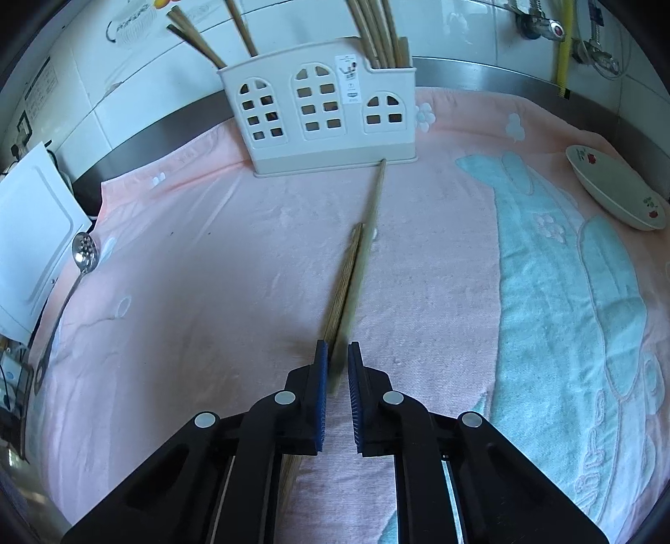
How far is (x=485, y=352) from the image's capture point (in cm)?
12.0

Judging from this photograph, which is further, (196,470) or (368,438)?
(368,438)

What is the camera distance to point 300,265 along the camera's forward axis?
0.180 m

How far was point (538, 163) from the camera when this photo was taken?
23.0 cm

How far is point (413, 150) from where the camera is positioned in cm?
24.4

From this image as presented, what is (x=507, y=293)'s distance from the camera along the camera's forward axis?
0.138 m

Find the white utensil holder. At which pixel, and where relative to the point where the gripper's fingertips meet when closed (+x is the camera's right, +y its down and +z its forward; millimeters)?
(330,125), offset (-5, -196, 93)

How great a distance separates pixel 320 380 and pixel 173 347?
0.415 ft

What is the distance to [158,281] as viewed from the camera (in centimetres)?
19.9

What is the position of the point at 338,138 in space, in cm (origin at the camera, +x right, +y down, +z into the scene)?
(0.5, -15.0, 23.3)

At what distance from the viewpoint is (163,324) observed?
0.550 ft

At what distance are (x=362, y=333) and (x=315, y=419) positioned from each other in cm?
7.6

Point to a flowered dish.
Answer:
[616,188]

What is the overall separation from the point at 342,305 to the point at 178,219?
0.234 m

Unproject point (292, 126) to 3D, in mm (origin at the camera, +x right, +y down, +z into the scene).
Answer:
(-42, -161, 224)

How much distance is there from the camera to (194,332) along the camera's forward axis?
15.9cm

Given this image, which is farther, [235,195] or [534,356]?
[235,195]

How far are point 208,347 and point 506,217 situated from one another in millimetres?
252
